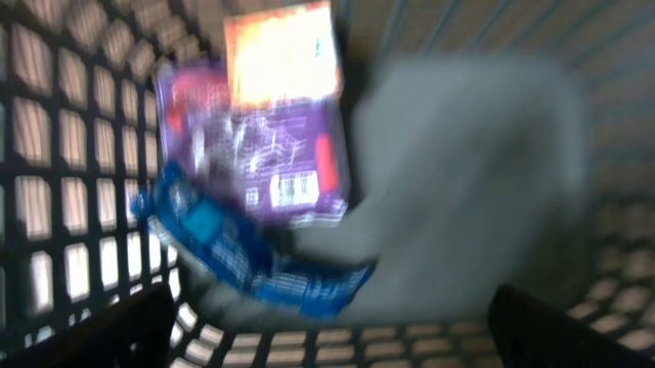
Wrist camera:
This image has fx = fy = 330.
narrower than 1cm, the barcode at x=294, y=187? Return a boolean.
false
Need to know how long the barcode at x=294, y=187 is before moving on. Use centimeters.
I'd say 3.5cm.
